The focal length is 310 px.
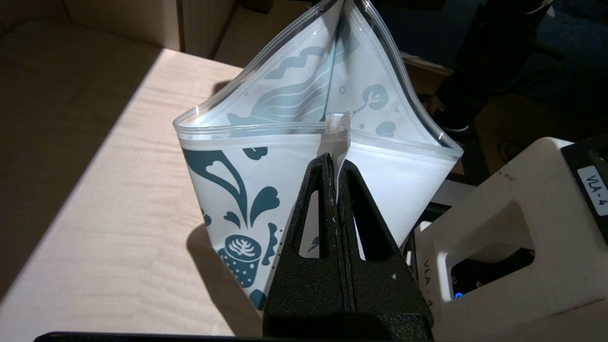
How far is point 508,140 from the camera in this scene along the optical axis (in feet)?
5.988

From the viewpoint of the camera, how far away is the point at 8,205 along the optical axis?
0.236m

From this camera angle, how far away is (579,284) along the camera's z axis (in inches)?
8.36

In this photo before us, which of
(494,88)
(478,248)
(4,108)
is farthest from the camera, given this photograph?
(494,88)

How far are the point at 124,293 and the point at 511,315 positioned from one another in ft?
1.036

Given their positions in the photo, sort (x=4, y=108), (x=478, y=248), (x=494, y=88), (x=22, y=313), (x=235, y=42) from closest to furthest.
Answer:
1. (x=22, y=313)
2. (x=4, y=108)
3. (x=478, y=248)
4. (x=494, y=88)
5. (x=235, y=42)

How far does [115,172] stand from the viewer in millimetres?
272

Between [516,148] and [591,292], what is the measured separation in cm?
192.9

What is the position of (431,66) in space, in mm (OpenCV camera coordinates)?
(577, -496, 1397)

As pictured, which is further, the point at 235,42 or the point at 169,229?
the point at 235,42

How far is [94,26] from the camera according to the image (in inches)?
14.21

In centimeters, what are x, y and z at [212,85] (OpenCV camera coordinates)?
(-10.9, -10.6, 36.2)

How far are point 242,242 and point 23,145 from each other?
0.814 feet

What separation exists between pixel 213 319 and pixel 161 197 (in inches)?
4.47

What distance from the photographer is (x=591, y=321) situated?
217 mm

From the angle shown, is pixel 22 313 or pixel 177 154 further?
pixel 177 154

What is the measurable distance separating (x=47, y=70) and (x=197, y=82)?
148 mm

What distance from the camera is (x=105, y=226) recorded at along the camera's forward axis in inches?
9.62

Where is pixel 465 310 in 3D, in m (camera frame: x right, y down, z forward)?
(0.172, 0.145, 0.326)

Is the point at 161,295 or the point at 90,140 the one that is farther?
the point at 90,140

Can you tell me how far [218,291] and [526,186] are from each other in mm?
283

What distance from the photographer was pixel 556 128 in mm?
1730

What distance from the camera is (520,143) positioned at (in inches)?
71.89
